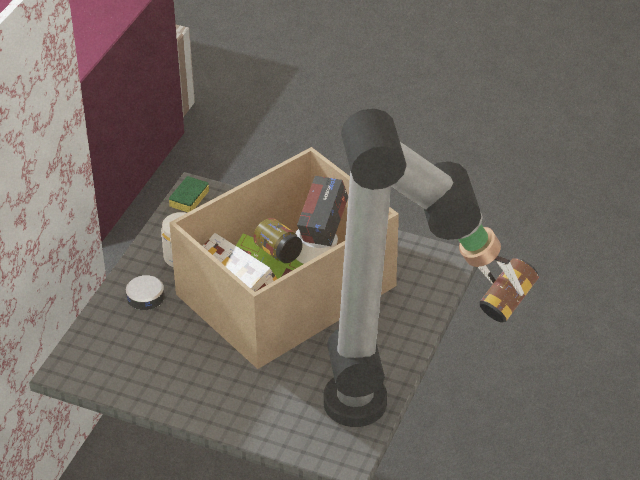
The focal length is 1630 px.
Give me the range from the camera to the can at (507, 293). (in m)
approx. 3.25m
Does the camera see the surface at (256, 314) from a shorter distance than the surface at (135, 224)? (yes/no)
yes
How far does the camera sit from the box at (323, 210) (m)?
approx. 3.54m
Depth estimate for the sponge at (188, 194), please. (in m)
approx. 3.91m
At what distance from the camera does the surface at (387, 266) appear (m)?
approx. 3.64m
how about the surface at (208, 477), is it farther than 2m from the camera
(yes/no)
yes
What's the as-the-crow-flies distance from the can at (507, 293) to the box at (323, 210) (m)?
approx. 0.50m
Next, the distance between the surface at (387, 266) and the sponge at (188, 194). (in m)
approx. 0.56m
